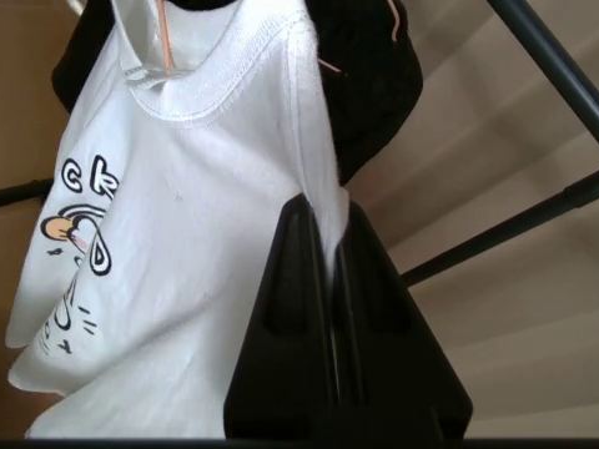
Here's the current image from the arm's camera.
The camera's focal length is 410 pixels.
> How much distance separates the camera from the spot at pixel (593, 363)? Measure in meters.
0.660 meters
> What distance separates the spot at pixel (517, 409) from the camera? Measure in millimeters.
799 millimeters
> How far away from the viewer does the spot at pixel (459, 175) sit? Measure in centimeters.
67.9 centimeters
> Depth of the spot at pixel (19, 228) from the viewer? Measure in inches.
43.4 inches
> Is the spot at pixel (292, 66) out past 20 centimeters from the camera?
no
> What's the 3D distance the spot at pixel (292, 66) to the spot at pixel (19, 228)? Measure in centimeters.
125.9 centimeters
